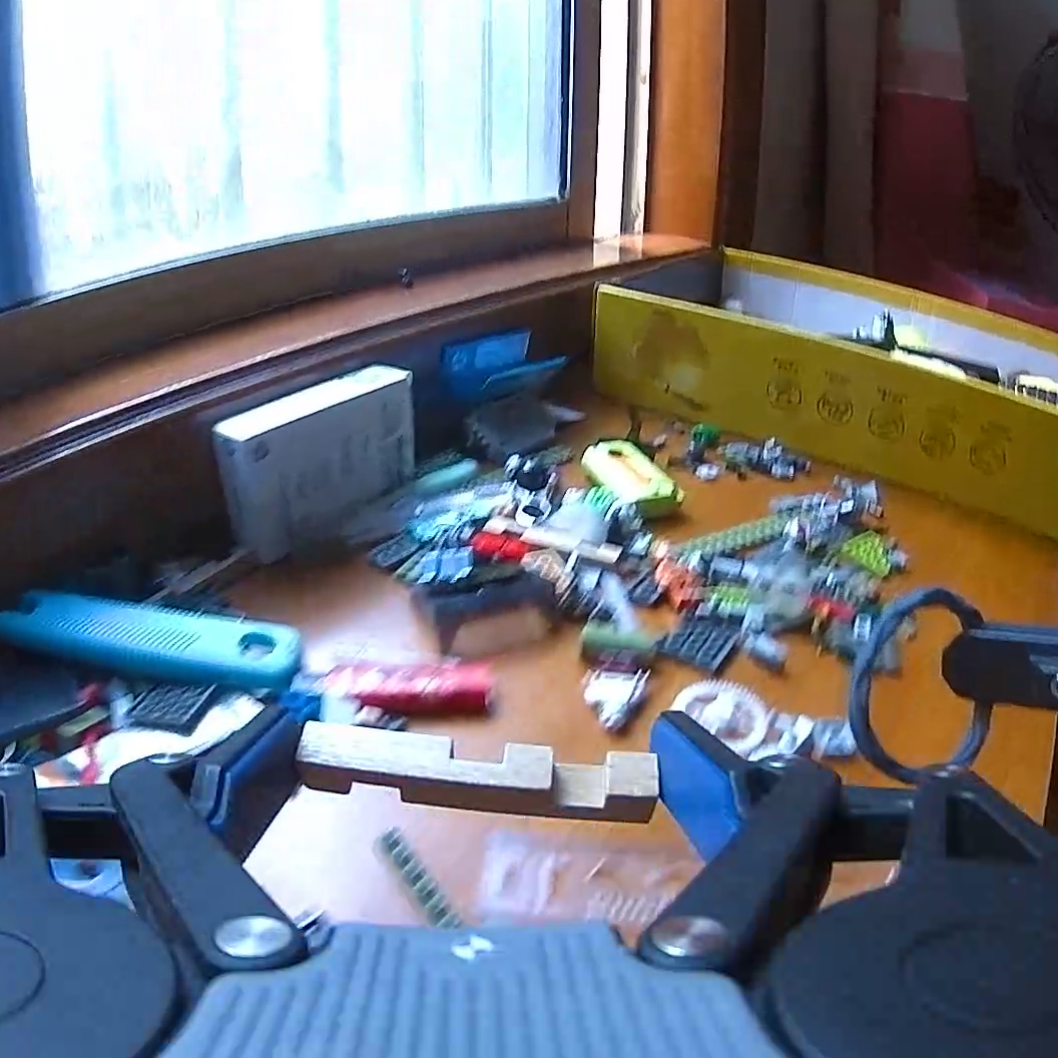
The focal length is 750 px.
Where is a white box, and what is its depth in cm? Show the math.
Location: (317, 460)
Opposite edges: (299, 391), (346, 516)
Span in pixels = √((346 − 299)² + (516 − 391)²) = 134 px
Real span ≈ 7.6 cm
Depth = focal length × real span ÷ span in pixels = 750 × 7.6 ÷ 134 = 42.5 cm
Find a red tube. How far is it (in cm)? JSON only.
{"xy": [412, 687], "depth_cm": 30.2}
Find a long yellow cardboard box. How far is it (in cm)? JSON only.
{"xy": [898, 405], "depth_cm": 46.1}
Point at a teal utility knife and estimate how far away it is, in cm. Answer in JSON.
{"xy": [146, 640], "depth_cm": 30.5}
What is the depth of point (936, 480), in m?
0.47
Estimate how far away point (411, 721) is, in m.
0.30
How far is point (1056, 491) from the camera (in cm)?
40.8
